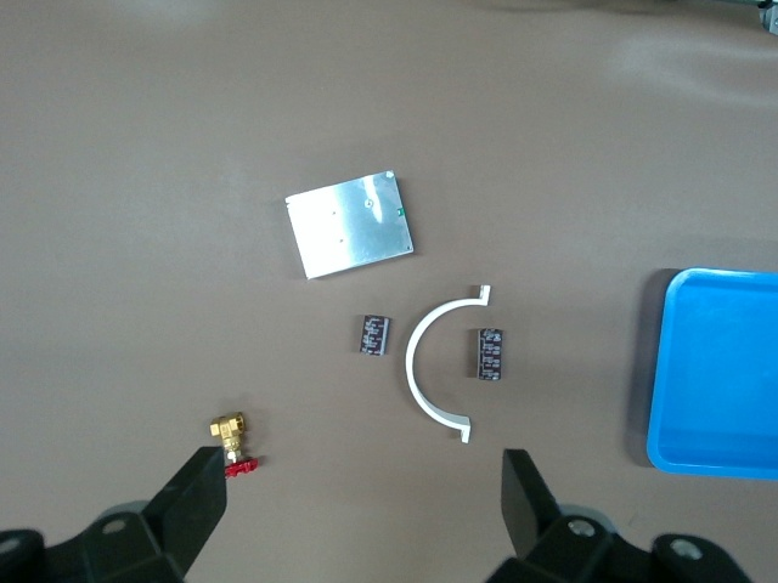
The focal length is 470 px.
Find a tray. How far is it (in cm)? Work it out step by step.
Pixel: (719, 371)
Edges: (711, 475), (724, 271)
Size in pixels = √((724 − 711)² + (475 − 271)²) = 204 px
Physical size ≈ 25.9 cm
Distance from the camera = focal length × physical size ÷ size in pixels = 470 × 25.9 ÷ 204 = 59.7 cm
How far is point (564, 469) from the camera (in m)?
0.623
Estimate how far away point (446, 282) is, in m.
0.600
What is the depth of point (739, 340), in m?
0.614
